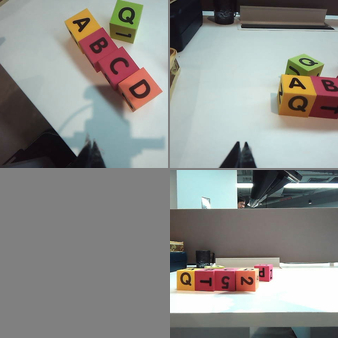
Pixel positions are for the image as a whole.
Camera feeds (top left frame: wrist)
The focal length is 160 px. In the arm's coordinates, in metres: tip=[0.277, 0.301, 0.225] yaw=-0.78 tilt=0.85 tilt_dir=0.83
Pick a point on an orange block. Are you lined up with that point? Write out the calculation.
Orange block: at (140, 87)
Spot straight below the gripper: (107, 137)
Gap right in the picture ≈ 0.052 m
Gap up in the picture ≈ 0.075 m
Picture right, in the arm's axes = (cos(yaw), sin(yaw)) = (cos(-0.78), sin(-0.78)) = (0.711, -0.703)
Picture up, in the arm's axes = (-sin(yaw), cos(yaw)) = (0.703, 0.711)
Move = gap right · picture right + gap up · picture up = 0.052 · (0.711, -0.703) + 0.075 · (0.703, 0.711) = (0.090, 0.017) m
New position = tip + move = (0.277, 0.301) + (0.090, 0.017) = (0.367, 0.318) m
Distance to move = √(0.090² + 0.017²) = 0.092 m
Lined up (within 0.02 m)? 0.092 ≥ 0.02, so no
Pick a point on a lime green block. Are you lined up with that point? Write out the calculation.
Lime green block: at (126, 20)
Spot straight below the gripper: (107, 137)
Gap right in the picture ≈ 0.034 m
Gap up in the picture ≈ 0.198 m
Picture right, in the arm's axes = (cos(yaw), sin(yaw)) = (cos(-0.78), sin(-0.78)) = (0.711, -0.703)
Picture up, in the arm's axes = (-sin(yaw), cos(yaw)) = (0.703, 0.711)
Move = gap right · picture right + gap up · picture up = 0.034 · (0.711, -0.703) + 0.198 · (0.703, 0.711) = (0.163, 0.117) m
New position = tip + move = (0.277, 0.301) + (0.163, 0.117) = (0.440, 0.418) m
Distance to move = √(0.163² + 0.117²) = 0.201 m
Lined up (within 0.02 m)? 0.201 ≥ 0.02, so no
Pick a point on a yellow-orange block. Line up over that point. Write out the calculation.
Yellow-orange block: at (82, 25)
Spot straight below the gripper: (107, 137)
Gap right in the picture ≈ -0.046 m
Gap up in the picture ≈ 0.190 m
Picture right, in the arm's axes = (cos(yaw), sin(yaw)) = (cos(-0.78), sin(-0.78)) = (0.711, -0.703)
Picture up, in the arm's axes = (-sin(yaw), cos(yaw)) = (0.703, 0.711)
Move = gap right · picture right + gap up · picture up = -0.046 · (0.711, -0.703) + 0.190 · (0.703, 0.711) = (0.101, 0.167) m
New position = tip + move = (0.277, 0.301) + (0.101, 0.167) = (0.378, 0.468) m
Distance to move = √(0.101² + 0.167²) = 0.195 m
Already lined up (within 0.02 m)? 0.195 ≥ 0.02, so no
